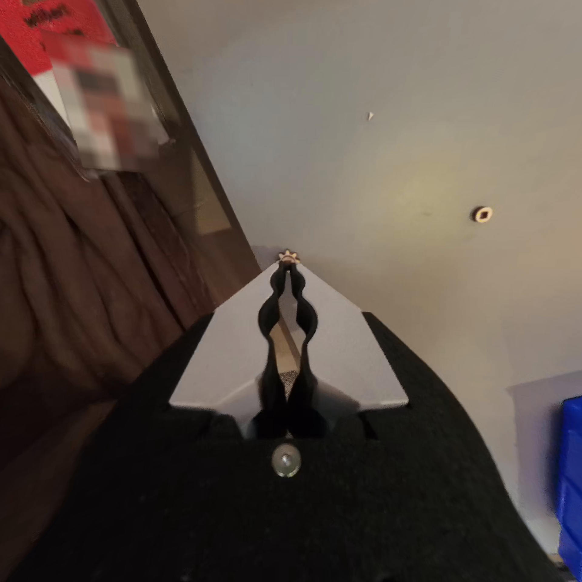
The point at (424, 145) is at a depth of 5 inches.
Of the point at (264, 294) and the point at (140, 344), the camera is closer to the point at (264, 294).
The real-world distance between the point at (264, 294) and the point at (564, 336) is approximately 9 inches.
